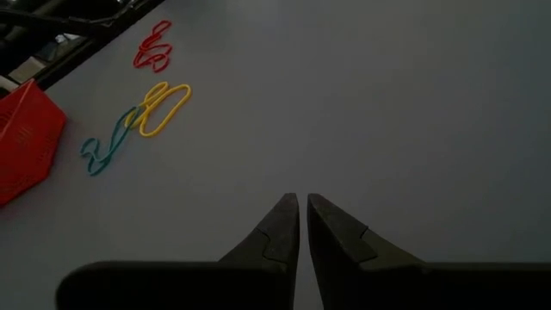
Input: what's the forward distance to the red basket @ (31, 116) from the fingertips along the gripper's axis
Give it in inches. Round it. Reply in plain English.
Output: The approach depth from the fingertips to the red basket @ (31, 116) is about 9 in.
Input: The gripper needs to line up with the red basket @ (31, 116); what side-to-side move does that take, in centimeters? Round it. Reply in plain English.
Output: The side offset from the fingertips to the red basket @ (31, 116) works out to 30 cm left.
